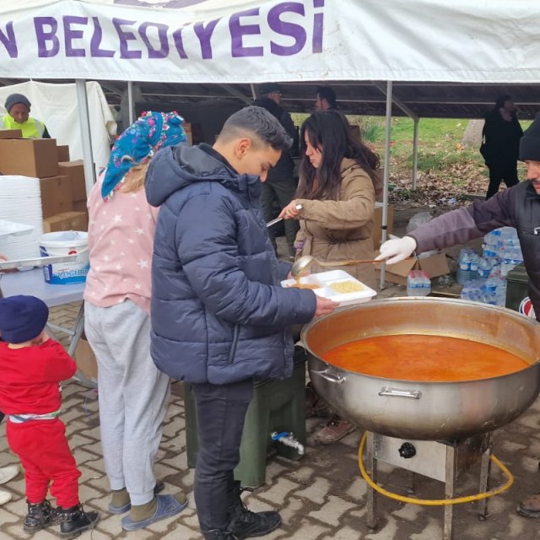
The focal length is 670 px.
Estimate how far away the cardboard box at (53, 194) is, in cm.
566.0
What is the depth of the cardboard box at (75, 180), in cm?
594.1
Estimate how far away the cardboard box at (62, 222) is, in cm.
555.1
